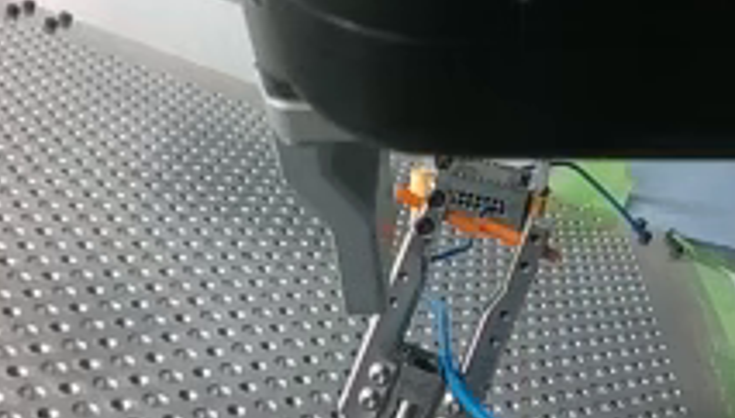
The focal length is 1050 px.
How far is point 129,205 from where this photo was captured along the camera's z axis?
1.932 feet

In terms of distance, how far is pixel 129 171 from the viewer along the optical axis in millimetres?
634

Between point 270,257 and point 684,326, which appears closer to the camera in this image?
point 270,257

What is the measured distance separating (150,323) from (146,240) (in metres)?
0.083

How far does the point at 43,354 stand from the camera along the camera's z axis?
16.96 inches

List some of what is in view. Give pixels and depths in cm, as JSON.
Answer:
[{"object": "clip", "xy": [419, 378], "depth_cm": 24.8}]

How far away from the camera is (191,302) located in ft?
1.682

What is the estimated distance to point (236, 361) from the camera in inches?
18.53

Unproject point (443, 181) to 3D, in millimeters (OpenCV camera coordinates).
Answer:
(17, -6, 236)

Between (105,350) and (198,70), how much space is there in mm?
464

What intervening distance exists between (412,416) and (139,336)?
0.790ft

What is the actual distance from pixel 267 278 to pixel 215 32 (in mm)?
872

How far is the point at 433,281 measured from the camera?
62.4 centimetres

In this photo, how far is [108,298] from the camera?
48.8 centimetres

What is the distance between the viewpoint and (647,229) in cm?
86.8

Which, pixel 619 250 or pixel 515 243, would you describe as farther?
pixel 619 250

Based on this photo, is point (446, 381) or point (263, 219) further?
point (263, 219)

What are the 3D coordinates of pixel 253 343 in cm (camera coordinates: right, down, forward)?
(-5.2, 6.2, 48.8)
